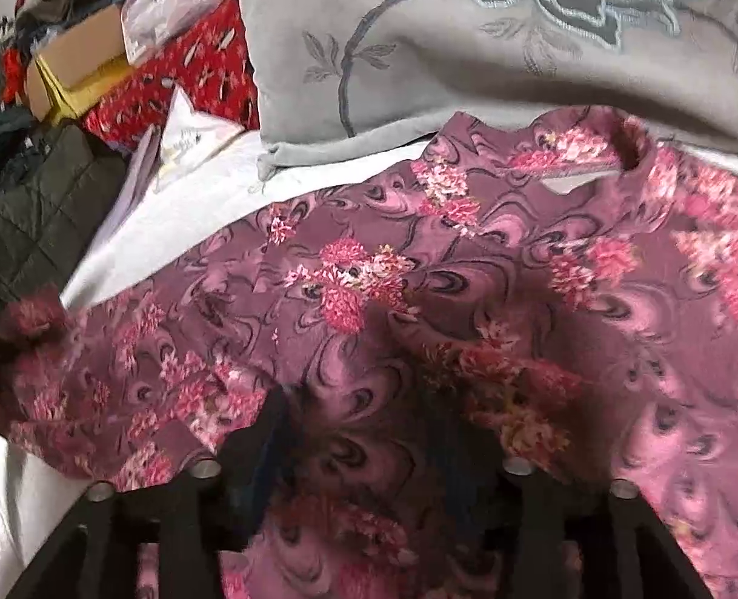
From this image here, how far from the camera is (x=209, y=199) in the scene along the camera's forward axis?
1.077 feet

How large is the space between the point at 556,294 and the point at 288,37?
0.245m

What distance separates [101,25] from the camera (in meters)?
0.464

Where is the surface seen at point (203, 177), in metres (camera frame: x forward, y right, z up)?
(0.386, -0.193, 0.144)

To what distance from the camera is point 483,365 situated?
117 millimetres

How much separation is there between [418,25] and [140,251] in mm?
327

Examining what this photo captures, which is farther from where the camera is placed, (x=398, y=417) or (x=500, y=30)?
(x=500, y=30)

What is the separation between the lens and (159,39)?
1.291 feet

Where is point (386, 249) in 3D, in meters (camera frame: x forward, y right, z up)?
(0.163, 0.008, 0.022)

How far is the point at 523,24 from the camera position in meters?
0.156

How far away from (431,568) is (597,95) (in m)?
0.243

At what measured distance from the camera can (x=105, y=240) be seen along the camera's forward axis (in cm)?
41.7

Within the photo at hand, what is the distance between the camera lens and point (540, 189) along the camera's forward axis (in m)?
0.152

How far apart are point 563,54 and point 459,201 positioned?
119 mm

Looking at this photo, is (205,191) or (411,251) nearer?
(411,251)

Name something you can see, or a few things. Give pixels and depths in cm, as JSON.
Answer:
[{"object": "grey flower-embroidered pillow", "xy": [531, 19], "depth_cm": 15.2}]

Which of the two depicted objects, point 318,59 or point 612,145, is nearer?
point 612,145

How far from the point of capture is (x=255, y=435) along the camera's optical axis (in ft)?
0.291
